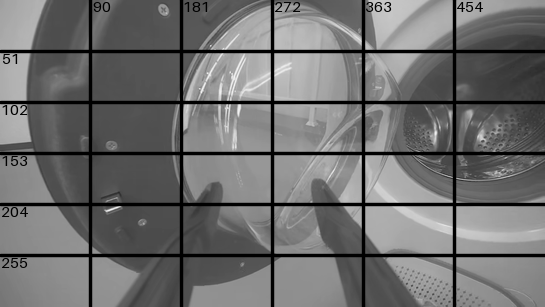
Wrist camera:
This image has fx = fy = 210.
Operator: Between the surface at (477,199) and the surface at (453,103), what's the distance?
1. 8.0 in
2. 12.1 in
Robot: 1.
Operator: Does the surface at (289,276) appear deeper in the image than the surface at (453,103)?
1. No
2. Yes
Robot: 2.
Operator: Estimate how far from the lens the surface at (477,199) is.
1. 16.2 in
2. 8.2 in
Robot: 1.
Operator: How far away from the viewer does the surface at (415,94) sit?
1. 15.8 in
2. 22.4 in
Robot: 1.
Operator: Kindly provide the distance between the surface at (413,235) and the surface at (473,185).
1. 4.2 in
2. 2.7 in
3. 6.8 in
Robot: 3.
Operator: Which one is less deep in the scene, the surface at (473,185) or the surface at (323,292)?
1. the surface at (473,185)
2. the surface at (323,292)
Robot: 1.
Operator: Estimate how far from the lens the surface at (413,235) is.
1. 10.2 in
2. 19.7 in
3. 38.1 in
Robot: 2.
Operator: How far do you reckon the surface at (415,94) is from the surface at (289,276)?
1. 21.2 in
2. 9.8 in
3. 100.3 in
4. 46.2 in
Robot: 1.
